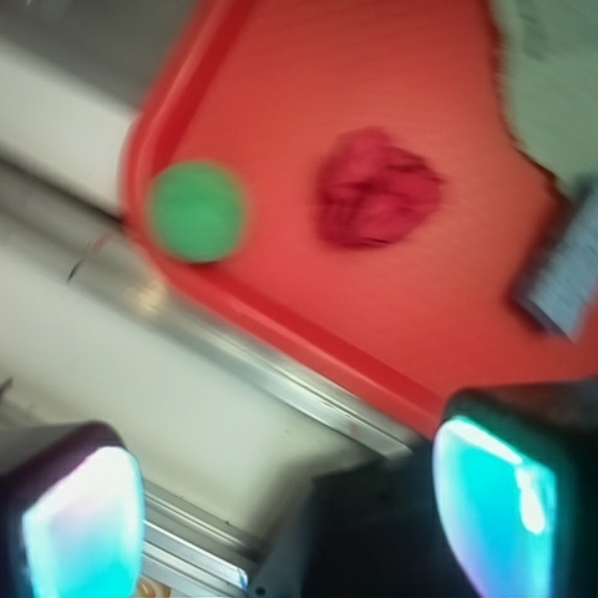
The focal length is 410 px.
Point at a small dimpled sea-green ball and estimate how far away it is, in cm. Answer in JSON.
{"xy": [201, 211], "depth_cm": 19.1}
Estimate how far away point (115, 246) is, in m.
0.217
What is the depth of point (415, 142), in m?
0.216
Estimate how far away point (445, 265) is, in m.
0.222
